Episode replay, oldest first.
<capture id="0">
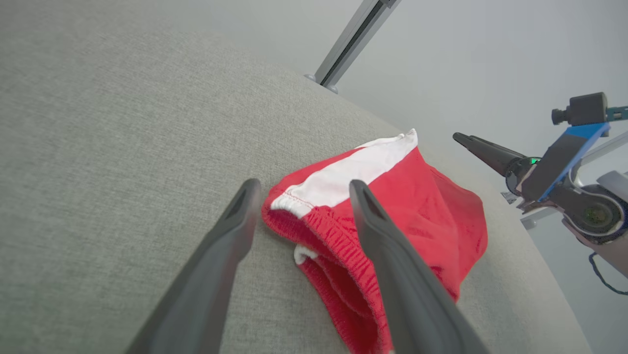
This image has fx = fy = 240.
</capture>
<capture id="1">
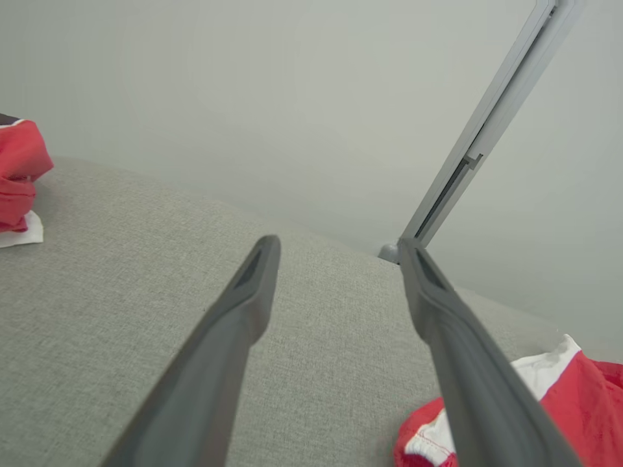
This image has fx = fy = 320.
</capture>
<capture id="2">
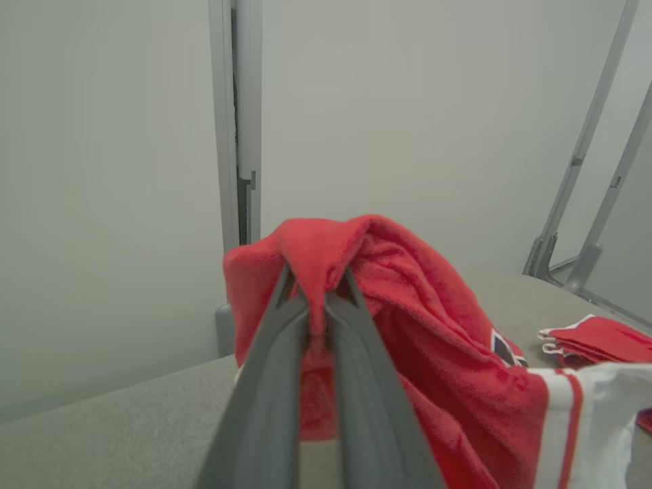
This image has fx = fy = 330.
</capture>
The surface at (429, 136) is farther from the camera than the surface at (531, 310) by 138mm.
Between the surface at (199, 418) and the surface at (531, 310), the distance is 531mm.
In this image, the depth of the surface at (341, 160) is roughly 630mm.
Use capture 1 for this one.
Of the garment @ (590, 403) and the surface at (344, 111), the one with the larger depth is the surface at (344, 111).
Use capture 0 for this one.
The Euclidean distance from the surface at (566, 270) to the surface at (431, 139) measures 722mm.
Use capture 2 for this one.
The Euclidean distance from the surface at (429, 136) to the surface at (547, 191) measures 521mm.
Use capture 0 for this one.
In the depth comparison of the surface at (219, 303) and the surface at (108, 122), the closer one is the surface at (219, 303).
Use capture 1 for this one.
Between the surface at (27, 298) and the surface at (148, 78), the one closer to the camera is the surface at (27, 298).
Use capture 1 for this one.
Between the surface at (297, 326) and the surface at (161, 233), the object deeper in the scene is the surface at (161, 233).
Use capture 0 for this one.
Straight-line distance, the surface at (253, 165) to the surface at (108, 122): 101mm.
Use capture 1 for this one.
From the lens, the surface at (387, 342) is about 295mm away.
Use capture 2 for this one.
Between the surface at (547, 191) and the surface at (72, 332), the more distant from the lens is the surface at (547, 191).
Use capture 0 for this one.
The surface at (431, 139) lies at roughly 842mm from the camera.
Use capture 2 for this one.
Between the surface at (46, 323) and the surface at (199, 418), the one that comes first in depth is the surface at (199, 418).
